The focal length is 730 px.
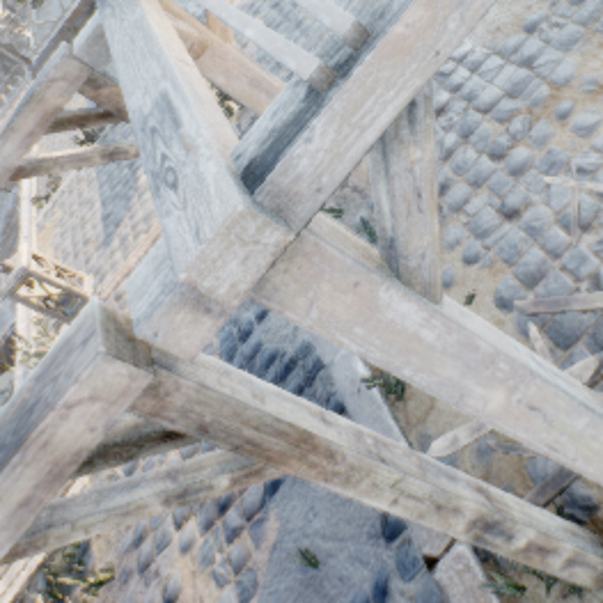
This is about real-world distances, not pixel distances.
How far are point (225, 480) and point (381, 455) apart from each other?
59 cm

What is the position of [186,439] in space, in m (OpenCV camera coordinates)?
(-0.37, 0.41, 2.53)

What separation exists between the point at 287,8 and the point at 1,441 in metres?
8.32

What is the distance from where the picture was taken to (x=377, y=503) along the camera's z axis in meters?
2.99

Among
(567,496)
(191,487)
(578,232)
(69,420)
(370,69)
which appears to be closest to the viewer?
(370,69)

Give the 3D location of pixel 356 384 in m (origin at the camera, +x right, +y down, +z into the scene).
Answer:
(0.41, 0.55, 5.65)

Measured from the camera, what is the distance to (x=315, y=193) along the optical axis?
6.42ft

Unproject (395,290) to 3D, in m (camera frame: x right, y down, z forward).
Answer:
(0.29, -0.05, 2.27)

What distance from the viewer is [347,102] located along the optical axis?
1.82 meters

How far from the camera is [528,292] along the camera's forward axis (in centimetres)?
486

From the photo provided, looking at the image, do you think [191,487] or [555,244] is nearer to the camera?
[191,487]

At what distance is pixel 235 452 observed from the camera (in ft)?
8.47

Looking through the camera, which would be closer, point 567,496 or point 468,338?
point 468,338

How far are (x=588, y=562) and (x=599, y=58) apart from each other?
3341 millimetres

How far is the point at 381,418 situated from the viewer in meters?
5.34

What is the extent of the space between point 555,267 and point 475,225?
81cm

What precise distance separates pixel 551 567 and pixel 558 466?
2.43 ft

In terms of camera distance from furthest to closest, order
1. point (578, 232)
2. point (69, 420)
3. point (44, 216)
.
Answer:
point (44, 216)
point (578, 232)
point (69, 420)

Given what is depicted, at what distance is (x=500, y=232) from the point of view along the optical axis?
17.1 feet

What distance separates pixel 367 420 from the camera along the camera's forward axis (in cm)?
543

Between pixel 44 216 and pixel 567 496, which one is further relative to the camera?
pixel 44 216

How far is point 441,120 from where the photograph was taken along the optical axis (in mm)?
6142

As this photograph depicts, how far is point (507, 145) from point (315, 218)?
3718 millimetres
